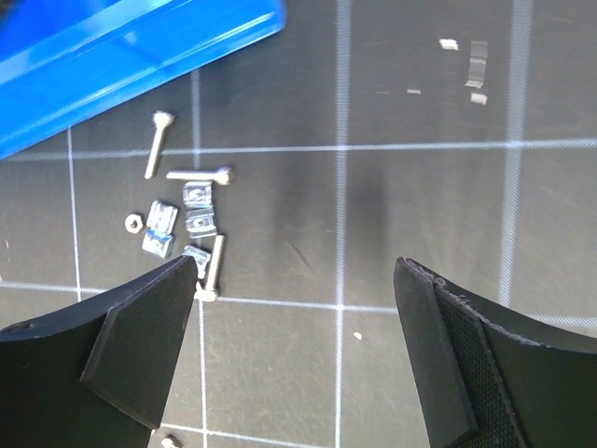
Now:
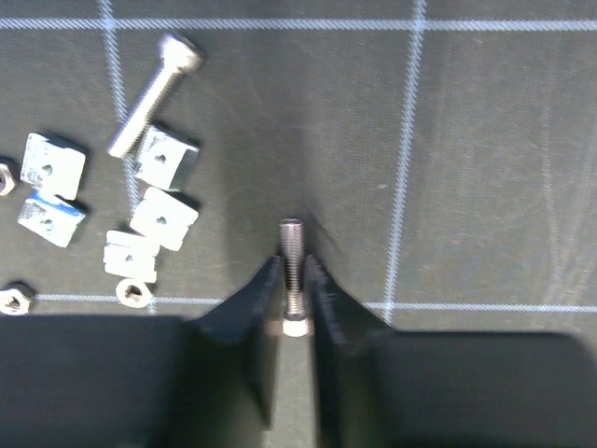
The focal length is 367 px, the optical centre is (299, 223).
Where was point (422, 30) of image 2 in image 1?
[345, 150]
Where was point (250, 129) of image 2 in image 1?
[260, 199]
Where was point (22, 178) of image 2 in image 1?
[147, 224]
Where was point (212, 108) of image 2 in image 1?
[241, 189]
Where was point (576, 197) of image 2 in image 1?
[446, 238]
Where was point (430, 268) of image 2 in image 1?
[363, 282]
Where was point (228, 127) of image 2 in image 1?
[249, 198]
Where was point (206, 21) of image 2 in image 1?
[241, 149]
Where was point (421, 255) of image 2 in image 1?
[356, 273]
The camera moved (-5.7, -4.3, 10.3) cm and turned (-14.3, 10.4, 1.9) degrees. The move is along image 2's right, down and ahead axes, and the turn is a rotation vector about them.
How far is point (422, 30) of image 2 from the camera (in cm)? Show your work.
Same point in image 1: (345, 150)
Lens distortion: small
Corrected for the turn = (345, 150) rotated by (14.3, -10.4, -1.9) degrees = (275, 48)
Parallax in x = 275 - 422 = -147 px
Pixels from centre = 275 - 299 = -24 px
Depth = (focal length × move right - pixels from centre × move ahead) / parallax = (367 × (-5.7) - (-24) × 10.3) / (-147) = (-2091.9 - (-247.2)) / (-147) = -1844.7 / (-147) = 12.5 cm
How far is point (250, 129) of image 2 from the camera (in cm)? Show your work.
Same point in image 1: (260, 199)
Lens distortion: small
Corrected for the turn = (260, 199) rotated by (14.3, -10.4, -1.9) degrees = (184, 103)
Parallax in x = 184 - 250 = -66 px
Pixels from centre = 184 - 299 = -115 px
Depth = (focal length × move right - pixels from centre × move ahead) / parallax = (367 × (-5.7) - (-115) × 10.3) / (-66) = (-2091.9 - (-1184.5)) / (-66) = -907.4 / (-66) = 13.7 cm
